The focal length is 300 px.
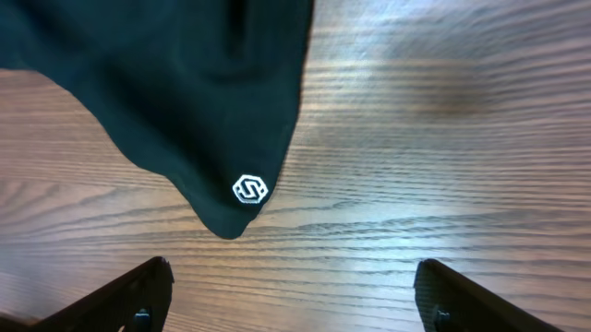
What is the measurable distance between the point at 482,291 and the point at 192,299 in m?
0.23

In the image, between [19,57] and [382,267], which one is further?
[19,57]

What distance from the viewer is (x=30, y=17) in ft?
0.65

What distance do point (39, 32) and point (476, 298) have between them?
27.6 centimetres

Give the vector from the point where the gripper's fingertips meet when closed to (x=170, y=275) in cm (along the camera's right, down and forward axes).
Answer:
(-3.9, 0.1, 0.1)

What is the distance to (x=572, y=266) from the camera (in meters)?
0.14

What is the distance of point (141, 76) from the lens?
184mm

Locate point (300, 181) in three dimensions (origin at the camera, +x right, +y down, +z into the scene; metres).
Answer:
(0.004, 0.010, 0.176)

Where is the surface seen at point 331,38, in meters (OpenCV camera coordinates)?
(0.019, -0.061, 0.145)

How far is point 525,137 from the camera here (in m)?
0.13

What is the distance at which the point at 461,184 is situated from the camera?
0.15 metres

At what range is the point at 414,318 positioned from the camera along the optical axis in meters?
0.18

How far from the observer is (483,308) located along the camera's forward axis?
63 millimetres

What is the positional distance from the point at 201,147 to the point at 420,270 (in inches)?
5.61

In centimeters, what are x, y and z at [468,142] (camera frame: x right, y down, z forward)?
(8.2, -1.0, 13.9)

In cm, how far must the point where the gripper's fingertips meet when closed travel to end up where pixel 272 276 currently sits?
12.3

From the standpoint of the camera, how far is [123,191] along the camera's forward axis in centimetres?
23.2

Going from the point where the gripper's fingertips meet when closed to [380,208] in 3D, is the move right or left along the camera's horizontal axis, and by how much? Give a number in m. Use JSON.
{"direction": "right", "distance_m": 0.049}

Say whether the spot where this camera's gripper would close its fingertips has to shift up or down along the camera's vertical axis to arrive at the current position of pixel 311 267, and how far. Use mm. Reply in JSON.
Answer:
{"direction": "down", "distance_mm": 32}

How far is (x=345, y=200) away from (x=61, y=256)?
0.983 feet

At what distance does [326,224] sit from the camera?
0.591 feet

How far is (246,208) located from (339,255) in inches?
2.60

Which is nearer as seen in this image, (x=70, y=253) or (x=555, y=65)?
(x=555, y=65)

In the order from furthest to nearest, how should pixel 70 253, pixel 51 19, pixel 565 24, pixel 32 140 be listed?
pixel 70 253, pixel 32 140, pixel 51 19, pixel 565 24

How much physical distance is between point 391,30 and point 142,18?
0.14 meters

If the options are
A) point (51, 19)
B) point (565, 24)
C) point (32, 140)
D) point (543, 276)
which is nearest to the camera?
point (565, 24)
